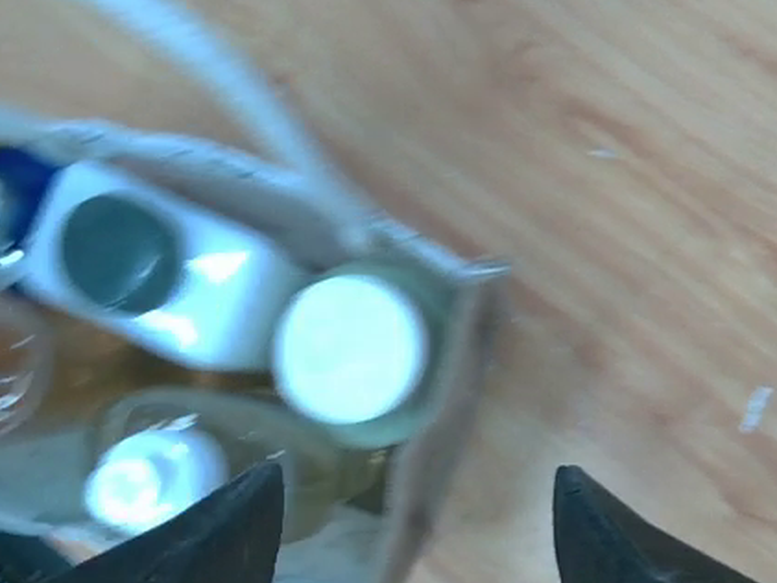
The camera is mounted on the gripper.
From the end effector fingertips to the canvas bag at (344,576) it is 13 cm.
